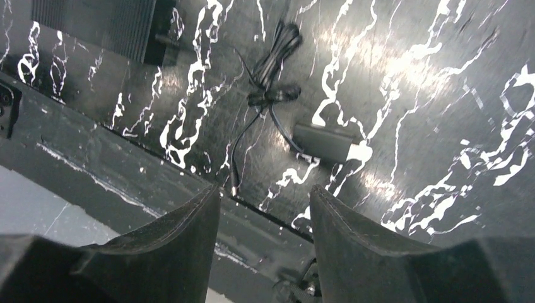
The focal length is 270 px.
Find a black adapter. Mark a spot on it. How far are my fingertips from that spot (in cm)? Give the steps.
Where the fingertips would meet: at (253, 186), depth ~ 14.9 cm
Black adapter: at (329, 144), depth ~ 26.1 cm
Forward = object depth - fingertip depth = 26.1 - 14.9 = 11.2 cm
Right of the fingertips ~ 6.7 cm
Down from the fingertips ~ -2.7 cm
Total distance = sqrt(forward**2 + right**2 + down**2) = sqrt(11.2**2 + 6.7**2 + (-2.7)**2) = 13.3 cm
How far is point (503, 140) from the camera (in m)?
0.227
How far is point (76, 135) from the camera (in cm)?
33.4
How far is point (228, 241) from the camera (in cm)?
31.3
